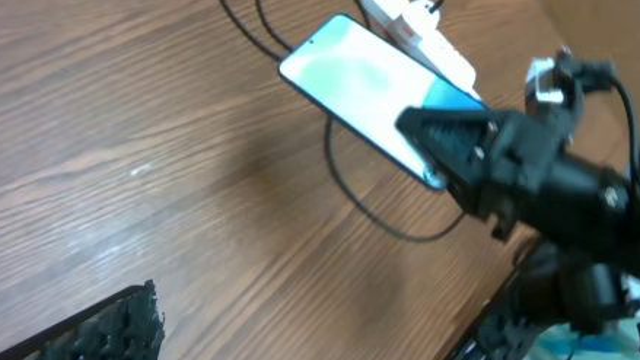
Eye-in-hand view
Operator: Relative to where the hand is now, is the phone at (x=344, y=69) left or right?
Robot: Left.
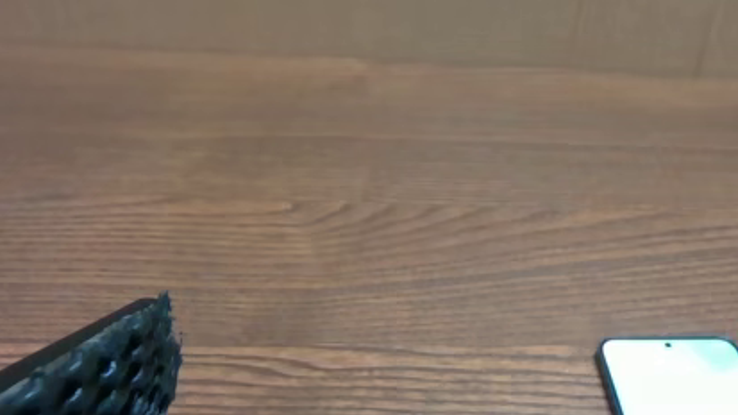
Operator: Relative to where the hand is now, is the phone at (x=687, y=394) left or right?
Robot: Right.
